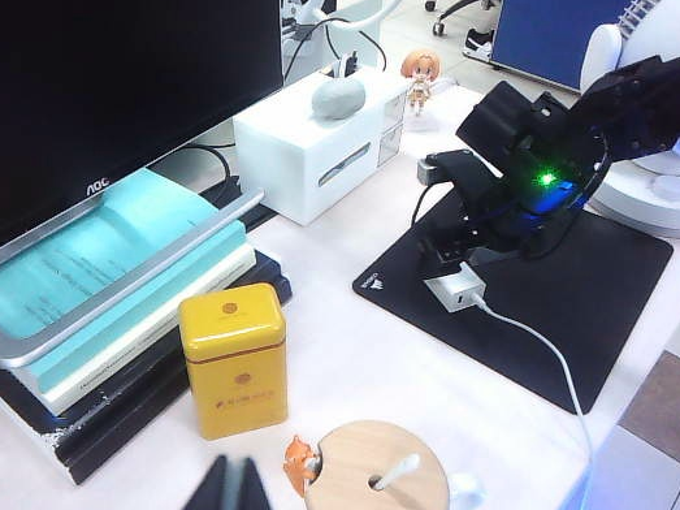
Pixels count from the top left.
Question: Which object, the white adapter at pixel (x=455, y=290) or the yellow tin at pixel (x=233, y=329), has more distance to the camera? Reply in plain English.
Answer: Of the white adapter at pixel (x=455, y=290) and the yellow tin at pixel (x=233, y=329), the one farther from the camera is the white adapter.

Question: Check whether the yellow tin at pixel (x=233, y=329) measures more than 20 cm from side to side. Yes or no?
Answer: no

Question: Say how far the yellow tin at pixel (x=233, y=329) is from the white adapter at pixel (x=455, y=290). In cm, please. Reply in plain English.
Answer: Measured in 3D, the distance from the yellow tin at pixel (x=233, y=329) to the white adapter at pixel (x=455, y=290) is 28.1 cm.

